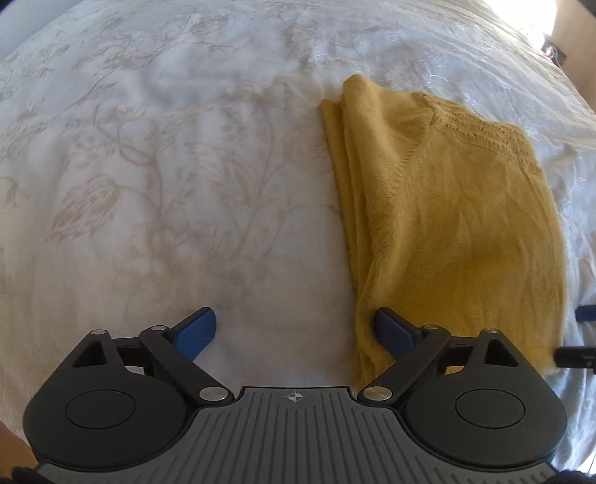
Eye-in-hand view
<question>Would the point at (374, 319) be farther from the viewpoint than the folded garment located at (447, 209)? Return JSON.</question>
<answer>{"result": false}</answer>
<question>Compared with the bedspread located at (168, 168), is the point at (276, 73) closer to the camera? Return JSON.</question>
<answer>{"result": false}</answer>
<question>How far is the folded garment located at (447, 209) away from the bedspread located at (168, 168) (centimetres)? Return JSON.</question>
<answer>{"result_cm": 18.0}</answer>
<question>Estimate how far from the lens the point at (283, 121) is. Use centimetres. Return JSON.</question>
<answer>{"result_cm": 18.1}</answer>
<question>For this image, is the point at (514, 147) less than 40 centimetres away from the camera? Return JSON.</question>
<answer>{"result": true}</answer>
